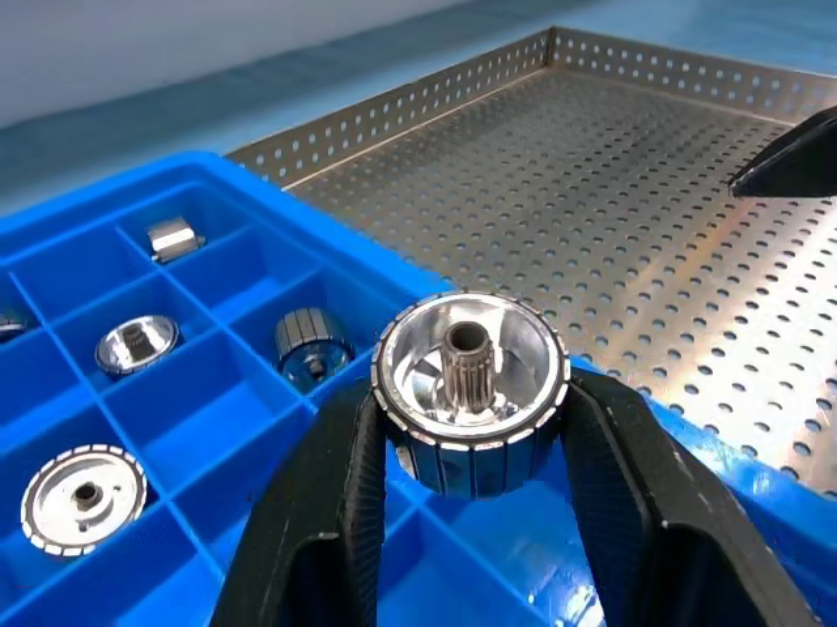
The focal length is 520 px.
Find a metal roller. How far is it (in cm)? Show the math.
Pixel: (472, 393)
Edge pixels: (452, 495), (481, 293)
Span in the image = √((481 − 452)² + (495 − 293)²) = 204 px
True span ≈ 3.7 cm
Distance from the camera = focal length × true span ÷ span in the image = 520 × 3.7 ÷ 204 = 9.4 cm
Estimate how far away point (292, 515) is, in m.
0.062
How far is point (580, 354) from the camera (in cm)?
25.5
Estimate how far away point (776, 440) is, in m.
0.218
